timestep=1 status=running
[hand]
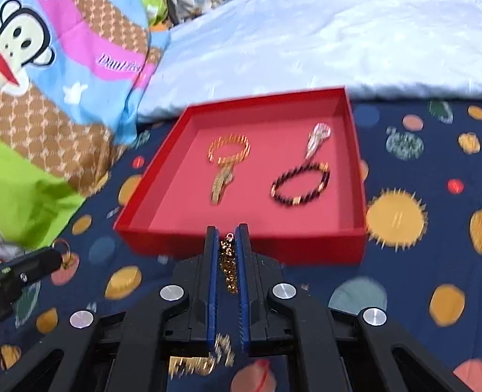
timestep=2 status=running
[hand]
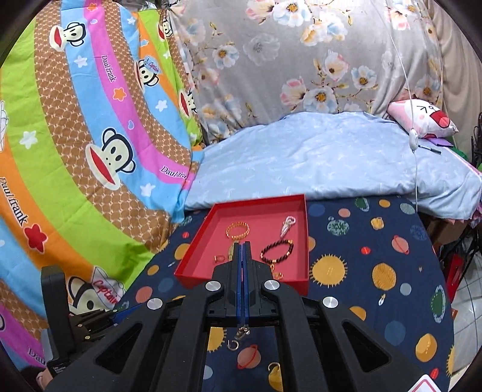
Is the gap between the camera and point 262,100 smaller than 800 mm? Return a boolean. False
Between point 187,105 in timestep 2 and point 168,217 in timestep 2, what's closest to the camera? Point 168,217 in timestep 2.
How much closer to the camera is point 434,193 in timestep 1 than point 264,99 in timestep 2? 778 mm.
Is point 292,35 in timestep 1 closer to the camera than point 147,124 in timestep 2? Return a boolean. True
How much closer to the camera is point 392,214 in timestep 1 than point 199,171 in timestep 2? 515 mm.
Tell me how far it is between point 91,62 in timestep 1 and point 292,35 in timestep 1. Approx. 469 mm.
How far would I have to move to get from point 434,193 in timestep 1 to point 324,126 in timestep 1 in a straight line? Approx. 173 mm.
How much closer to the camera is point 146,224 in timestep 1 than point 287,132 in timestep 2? 638 mm.
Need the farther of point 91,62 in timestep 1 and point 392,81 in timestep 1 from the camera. Point 91,62 in timestep 1.
